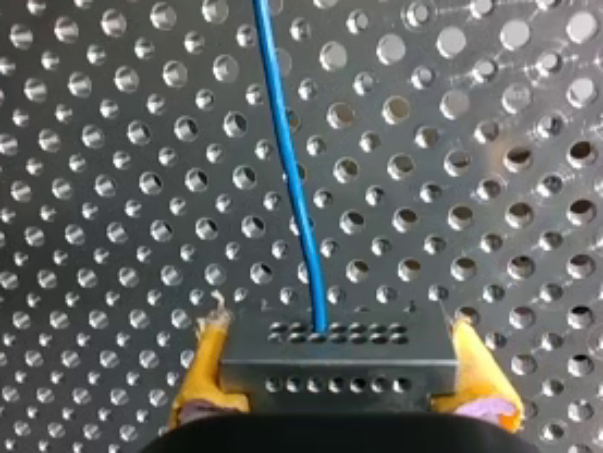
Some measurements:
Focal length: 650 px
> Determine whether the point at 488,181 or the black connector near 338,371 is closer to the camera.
black connector near 338,371
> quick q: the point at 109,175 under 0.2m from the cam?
no
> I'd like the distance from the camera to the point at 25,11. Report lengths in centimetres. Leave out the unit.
25.4
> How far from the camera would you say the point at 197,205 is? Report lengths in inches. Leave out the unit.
10.3
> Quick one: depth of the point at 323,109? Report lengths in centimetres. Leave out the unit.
23.5
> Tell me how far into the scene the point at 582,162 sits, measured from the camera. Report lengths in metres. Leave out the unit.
0.217
